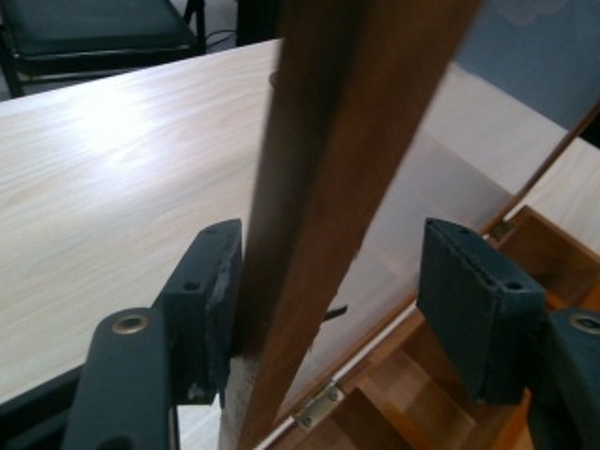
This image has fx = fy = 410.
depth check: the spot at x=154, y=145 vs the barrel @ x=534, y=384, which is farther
I can't spot any barrel.
